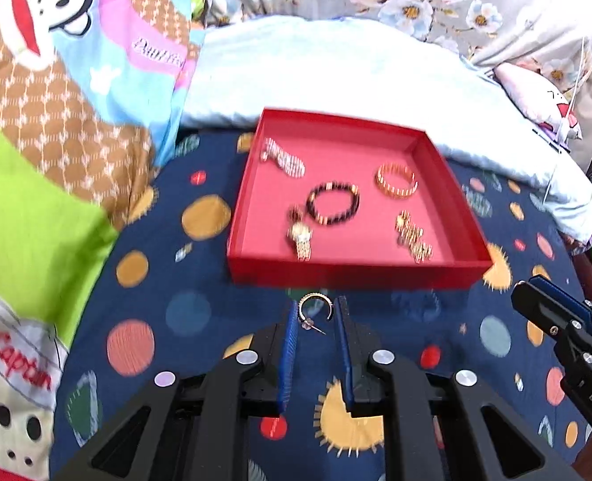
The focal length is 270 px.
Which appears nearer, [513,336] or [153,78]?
[513,336]

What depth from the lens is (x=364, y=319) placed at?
0.222 m

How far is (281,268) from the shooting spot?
0.209m

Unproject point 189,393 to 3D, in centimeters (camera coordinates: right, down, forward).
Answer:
(-3.1, 4.3, 6.4)

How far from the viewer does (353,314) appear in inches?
8.84

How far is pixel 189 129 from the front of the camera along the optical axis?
37.1 cm

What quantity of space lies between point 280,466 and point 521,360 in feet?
0.856

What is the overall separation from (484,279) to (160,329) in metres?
0.336

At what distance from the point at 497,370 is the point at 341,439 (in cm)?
16.8

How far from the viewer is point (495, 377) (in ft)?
0.617

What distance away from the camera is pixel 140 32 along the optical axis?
1.107 ft

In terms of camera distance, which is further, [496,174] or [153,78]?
[496,174]

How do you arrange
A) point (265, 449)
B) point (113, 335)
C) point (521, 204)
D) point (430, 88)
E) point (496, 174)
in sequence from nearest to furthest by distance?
point (265, 449), point (113, 335), point (521, 204), point (496, 174), point (430, 88)

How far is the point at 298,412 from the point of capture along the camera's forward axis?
0.175m

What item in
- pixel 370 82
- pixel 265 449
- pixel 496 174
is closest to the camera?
pixel 265 449

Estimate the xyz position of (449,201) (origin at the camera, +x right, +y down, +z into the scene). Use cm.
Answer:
(18.6, -4.7, 29.0)

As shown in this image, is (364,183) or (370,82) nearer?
(364,183)

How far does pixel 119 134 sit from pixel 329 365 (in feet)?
1.198

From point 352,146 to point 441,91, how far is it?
420mm

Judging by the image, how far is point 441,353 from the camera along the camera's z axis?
203 mm

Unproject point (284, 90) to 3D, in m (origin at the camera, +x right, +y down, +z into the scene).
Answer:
(-0.022, -0.248, 0.403)

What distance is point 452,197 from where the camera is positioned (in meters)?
0.285

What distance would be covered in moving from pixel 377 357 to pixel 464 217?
0.254 metres
